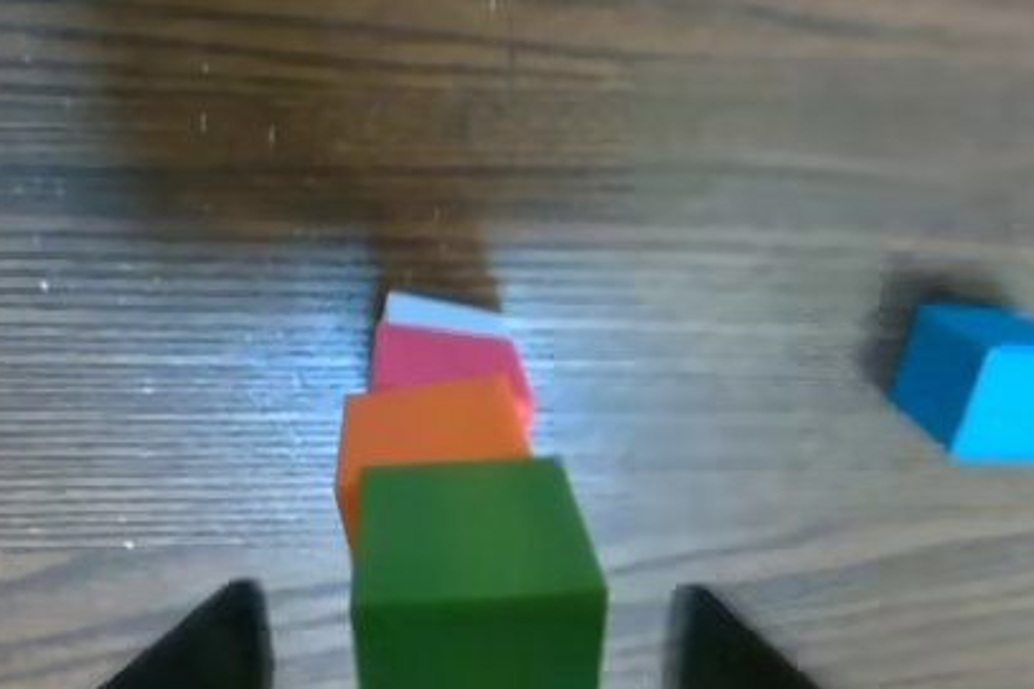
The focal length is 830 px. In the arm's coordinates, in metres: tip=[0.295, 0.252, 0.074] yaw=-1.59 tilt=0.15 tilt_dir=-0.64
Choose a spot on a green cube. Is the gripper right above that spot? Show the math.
Green cube: pixel (478, 624)
Going straight down, the gripper lands at: (471, 620)
Gap right in the picture ≈ 0.000 m
Gap up in the picture ≈ 0.009 m
Picture right, in the arm's axes = (cos(yaw), sin(yaw)) = (cos(-1.59), sin(-1.59)) = (-0.019, -1.000)
Picture up, in the arm's axes = (-sin(yaw), cos(yaw)) = (1.000, -0.019)
Move = gap right × picture right + gap up × picture up = 0.000 × (-0.019, -1.000) + 0.009 × (1.000, -0.019) = (0.009, 0.000) m
New position = tip + move = (0.295, 0.252) + (0.009, 0.000) = (0.304, 0.252) m
Length of the move = √(0.009² + 0.000²) = 0.009 m
Lined up (within 0.02 m)? 0.009 < 0.02, so yes
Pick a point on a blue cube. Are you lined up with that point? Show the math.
Blue cube: pixel (997, 382)
Going straight down, the gripper lands at: (471, 620)
Gap right in the picture ≈ 0.113 m
Gap up in the picture ≈ 0.002 m
Picture right, in the arm's axes = (cos(yaw), sin(yaw)) = (cos(-1.59), sin(-1.59)) = (-0.019, -1.000)
Picture up, in the arm's axes = (-sin(yaw), cos(yaw)) = (1.000, -0.019)
Move = gap right × picture right + gap up × picture up = 0.113 × (-0.019, -1.000) + 0.002 × (1.000, -0.019) = (0.000, -0.113) m
New position = tip + move = (0.295, 0.252) + (0.000, -0.113) = (0.295, 0.139) m
Length of the move = √(0.000² + (-0.113)²) = 0.113 m
Lined up (within 0.02 m)? 0.113 ≥ 0.02, so no
